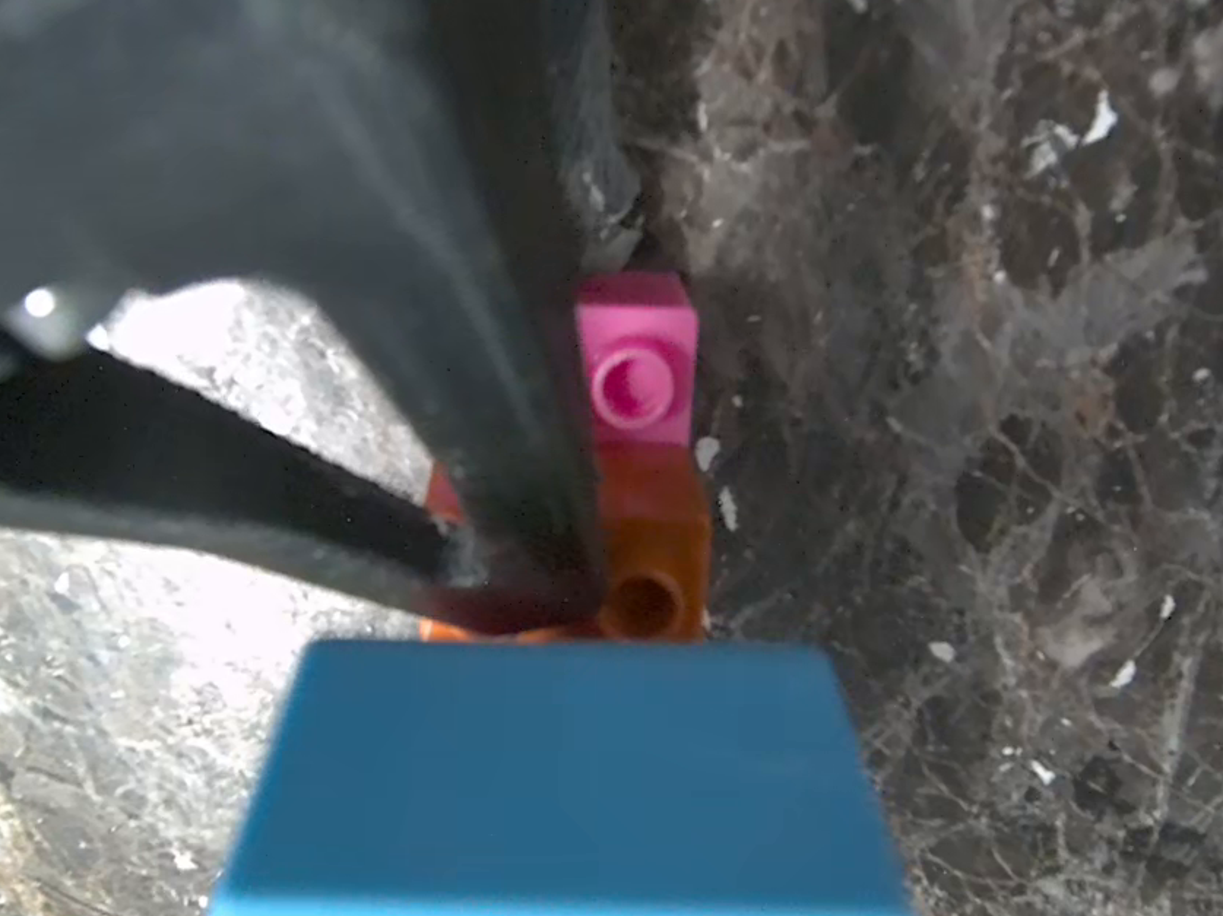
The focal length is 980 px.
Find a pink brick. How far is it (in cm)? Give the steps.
Pixel: (633, 306)
Edge pixels: (637, 273), (637, 443)
Apparent size = 443 - 273 = 170 px
Real size: about 1.9 cm
Distance = focal length * real size / apparent size = 980 * 1.9 / 170 = 11.0 cm
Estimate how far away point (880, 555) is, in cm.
15.0
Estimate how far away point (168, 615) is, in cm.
15.4
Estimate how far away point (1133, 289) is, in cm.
13.5
